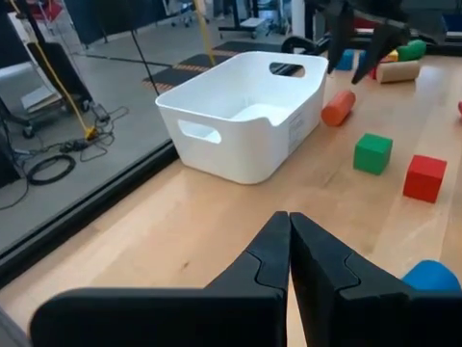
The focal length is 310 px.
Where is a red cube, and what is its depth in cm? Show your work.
Pixel: (426, 168)
Edges: (419, 198), (429, 157)
Span in the image = sqrt((429 - 419)^2 + (198 - 157)^2) = 42 px
True span ≈ 4.0 cm
Distance from the camera = focal length * true span / span in the image = 310 * 4.0 / 42 = 29.5 cm
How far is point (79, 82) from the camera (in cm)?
267.0
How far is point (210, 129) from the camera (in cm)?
32.3
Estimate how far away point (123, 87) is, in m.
3.192
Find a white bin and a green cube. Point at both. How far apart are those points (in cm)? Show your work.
White bin: at (219, 129), depth ≈ 29.5 cm
Green cube: at (373, 147), depth ≈ 32.1 cm
Difference in the image plane ≈ 15.6 cm
Depth difference = 32.1 - 29.5 = 2.6 cm
Straight-line distance = sqrt(difference in the image plane^2 + depth difference^2) = sqrt(15.6^2 + 2.6^2) = 15.8 cm
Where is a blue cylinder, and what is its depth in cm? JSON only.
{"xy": [428, 276], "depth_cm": 19.7}
